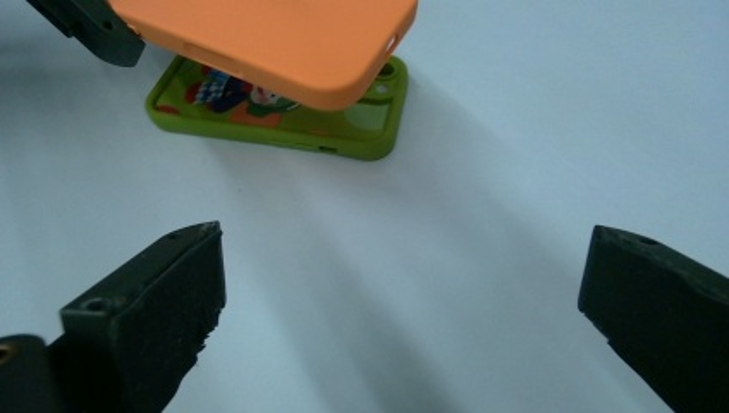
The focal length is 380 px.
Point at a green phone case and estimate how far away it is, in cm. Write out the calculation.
Location: (203, 104)
Opposite edges: (147, 108), (403, 108)
Apparent size = 403 − 147 = 256 px
True size ≈ 15.2 cm
Depth = focal length × true size ÷ apparent size = 380 × 15.2 ÷ 256 = 22.6 cm
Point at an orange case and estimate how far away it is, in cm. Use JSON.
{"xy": [306, 47], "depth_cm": 13.3}
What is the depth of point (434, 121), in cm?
22.2
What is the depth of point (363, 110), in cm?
21.4
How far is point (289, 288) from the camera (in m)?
0.176
